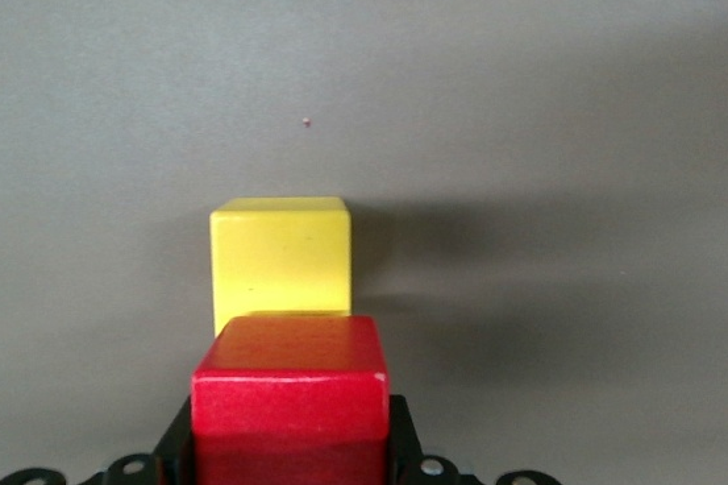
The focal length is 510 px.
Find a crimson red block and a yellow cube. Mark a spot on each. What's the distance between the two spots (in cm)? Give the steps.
Crimson red block: at (290, 427), depth ≈ 12.7 cm
Yellow cube: at (279, 256), depth ≈ 17.3 cm
Gap in the image plane ≈ 4.1 cm
Depth gap = 17.3 - 12.7 = 4.6 cm
Total distance = √(gap in the image plane² + depth gap²) = √(4.1² + 4.6²) = 6.2 cm
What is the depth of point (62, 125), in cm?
20.9
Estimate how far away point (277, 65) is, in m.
0.207
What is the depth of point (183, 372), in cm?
23.1
